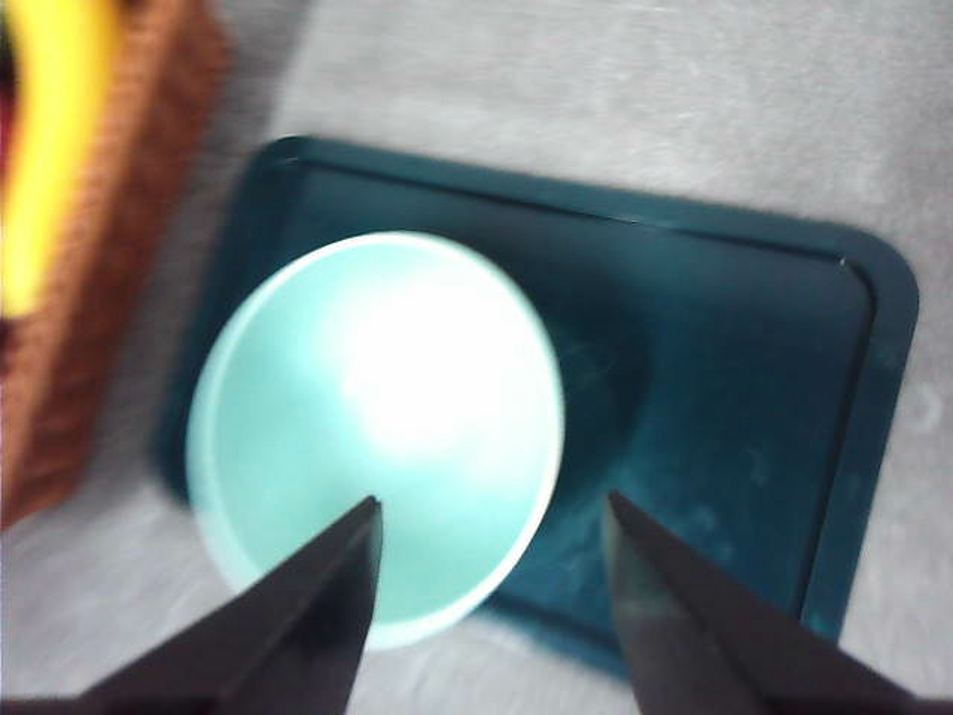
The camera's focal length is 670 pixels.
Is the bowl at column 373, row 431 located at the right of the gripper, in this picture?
nope

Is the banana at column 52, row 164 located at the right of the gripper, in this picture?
nope

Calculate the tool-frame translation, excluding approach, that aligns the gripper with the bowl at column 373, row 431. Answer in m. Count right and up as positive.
-0.046, -0.050

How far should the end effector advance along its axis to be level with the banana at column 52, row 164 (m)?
0.178

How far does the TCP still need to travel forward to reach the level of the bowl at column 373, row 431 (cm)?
12.9

